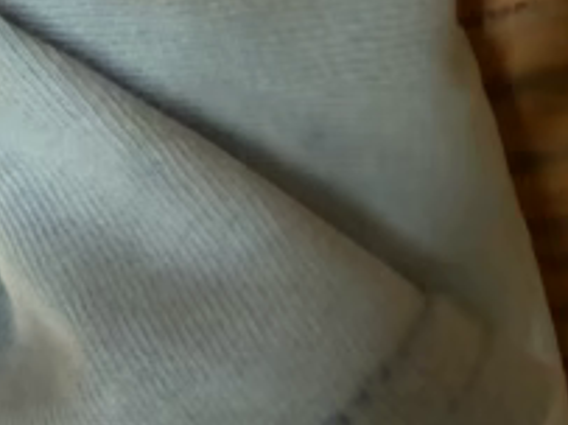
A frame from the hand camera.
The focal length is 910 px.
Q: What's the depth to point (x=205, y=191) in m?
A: About 0.095 meters
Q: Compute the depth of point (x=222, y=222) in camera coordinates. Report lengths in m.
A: About 0.094 meters
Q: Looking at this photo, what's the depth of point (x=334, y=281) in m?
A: About 0.094 meters
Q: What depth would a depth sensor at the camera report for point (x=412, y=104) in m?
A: About 0.103 meters
